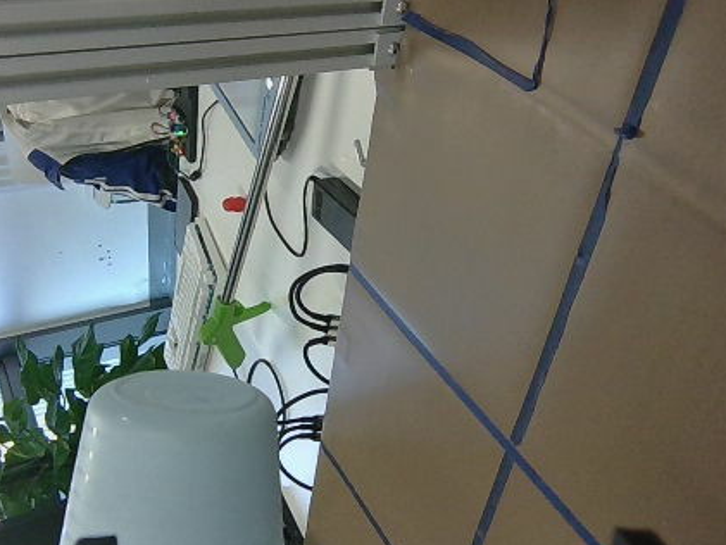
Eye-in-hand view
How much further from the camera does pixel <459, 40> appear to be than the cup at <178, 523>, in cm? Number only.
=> 32.7
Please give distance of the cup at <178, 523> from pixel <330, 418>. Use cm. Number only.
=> 63.7
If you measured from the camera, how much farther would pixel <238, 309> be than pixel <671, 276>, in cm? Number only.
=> 62.2
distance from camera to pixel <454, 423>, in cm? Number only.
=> 64.2
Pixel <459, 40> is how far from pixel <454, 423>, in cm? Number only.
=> 29.2
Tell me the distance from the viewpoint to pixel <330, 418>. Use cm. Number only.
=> 84.4
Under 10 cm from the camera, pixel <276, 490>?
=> nope
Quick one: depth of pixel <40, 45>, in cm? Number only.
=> 45.4
